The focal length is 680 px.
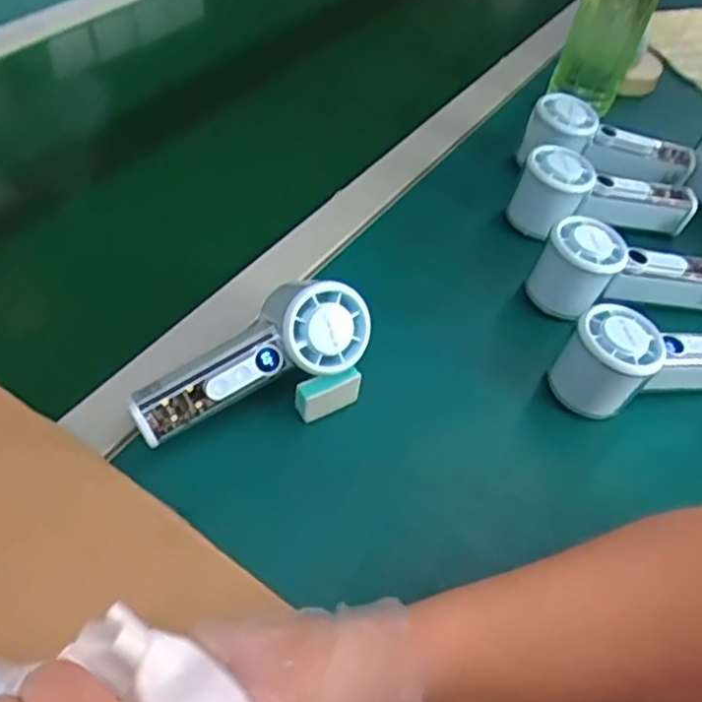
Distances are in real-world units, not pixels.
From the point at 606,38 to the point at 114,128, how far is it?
2.868ft

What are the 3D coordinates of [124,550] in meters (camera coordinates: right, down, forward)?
(-0.124, 0.109, 0.374)

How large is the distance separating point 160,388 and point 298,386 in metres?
0.083

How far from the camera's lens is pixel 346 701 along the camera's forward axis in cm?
25.5

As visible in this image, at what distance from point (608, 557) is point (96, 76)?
110.7cm

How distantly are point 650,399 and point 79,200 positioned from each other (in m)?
1.142

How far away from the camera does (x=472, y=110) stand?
2.393ft

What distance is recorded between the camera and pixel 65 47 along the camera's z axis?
921mm

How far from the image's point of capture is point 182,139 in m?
1.226

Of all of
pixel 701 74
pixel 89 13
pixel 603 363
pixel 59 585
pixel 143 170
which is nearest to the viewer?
pixel 59 585

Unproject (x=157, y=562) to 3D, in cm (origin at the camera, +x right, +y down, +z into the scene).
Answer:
(-10.5, 11.5, 37.2)

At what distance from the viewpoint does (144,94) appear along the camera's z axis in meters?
1.149

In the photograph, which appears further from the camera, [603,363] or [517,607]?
[603,363]

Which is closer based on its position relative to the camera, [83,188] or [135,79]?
[135,79]

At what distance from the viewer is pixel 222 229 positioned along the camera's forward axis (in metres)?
1.354

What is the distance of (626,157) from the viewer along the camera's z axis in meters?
0.609

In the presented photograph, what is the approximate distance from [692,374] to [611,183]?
6.95 inches

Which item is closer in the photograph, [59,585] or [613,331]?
[59,585]

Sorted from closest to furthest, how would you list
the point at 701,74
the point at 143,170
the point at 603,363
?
the point at 603,363 → the point at 701,74 → the point at 143,170

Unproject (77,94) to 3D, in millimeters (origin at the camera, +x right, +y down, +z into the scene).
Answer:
(-462, -434, 1137)

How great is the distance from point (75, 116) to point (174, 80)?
194 millimetres

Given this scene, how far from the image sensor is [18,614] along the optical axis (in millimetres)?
363

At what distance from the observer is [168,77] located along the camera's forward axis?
1.124 meters
